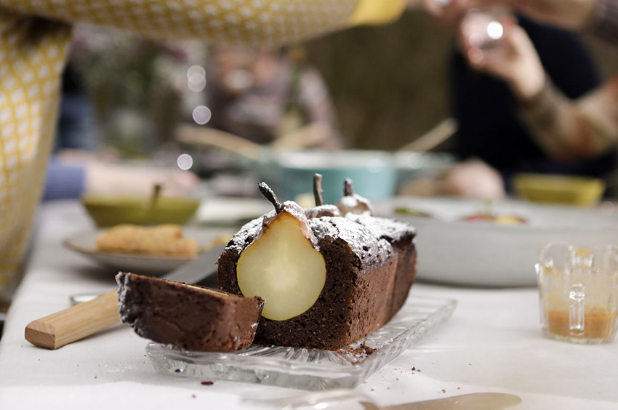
What does the white plate at (139, 260) measure lengthwise?
Answer:
194 mm
open gripper how much for the chocolate loaf cake at (347, 281)?
Answer:
116 mm
What is the distance between the camera and the glass serving platter?
Answer:
778 mm
